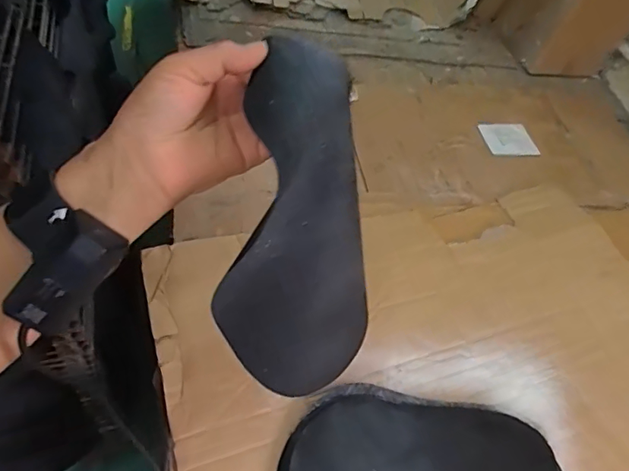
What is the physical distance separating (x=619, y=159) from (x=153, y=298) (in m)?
1.144

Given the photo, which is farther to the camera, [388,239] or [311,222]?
[388,239]

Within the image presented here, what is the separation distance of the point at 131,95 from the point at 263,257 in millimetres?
136

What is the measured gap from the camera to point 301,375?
39.6 centimetres

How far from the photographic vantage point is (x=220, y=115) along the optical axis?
12.44 inches

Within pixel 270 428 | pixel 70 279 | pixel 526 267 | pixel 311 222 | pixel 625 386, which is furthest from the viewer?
pixel 526 267

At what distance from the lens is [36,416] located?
0.780 metres

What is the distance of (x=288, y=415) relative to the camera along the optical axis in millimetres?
619

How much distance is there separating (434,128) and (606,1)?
54.0 cm

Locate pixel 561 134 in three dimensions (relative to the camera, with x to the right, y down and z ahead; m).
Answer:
(0.604, -0.249, 1.152)

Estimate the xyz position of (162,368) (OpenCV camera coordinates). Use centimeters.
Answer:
(-20.0, 17.4, 61.8)

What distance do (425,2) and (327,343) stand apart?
3.867 feet

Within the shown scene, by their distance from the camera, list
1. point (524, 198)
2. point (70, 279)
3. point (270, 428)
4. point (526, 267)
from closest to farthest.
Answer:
point (70, 279), point (270, 428), point (526, 267), point (524, 198)

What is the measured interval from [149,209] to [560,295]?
76.6 centimetres

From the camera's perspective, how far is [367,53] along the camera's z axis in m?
1.194

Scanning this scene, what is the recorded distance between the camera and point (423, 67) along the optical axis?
121.5 centimetres

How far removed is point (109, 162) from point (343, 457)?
46.4 centimetres

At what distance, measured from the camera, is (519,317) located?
78.9cm

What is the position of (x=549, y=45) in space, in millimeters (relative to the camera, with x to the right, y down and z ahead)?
(629, -507, 1257)

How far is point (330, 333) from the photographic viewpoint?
1.288ft

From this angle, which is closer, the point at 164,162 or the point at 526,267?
the point at 164,162

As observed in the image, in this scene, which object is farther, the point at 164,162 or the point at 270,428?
the point at 270,428

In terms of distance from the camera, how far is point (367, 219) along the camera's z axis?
798 mm
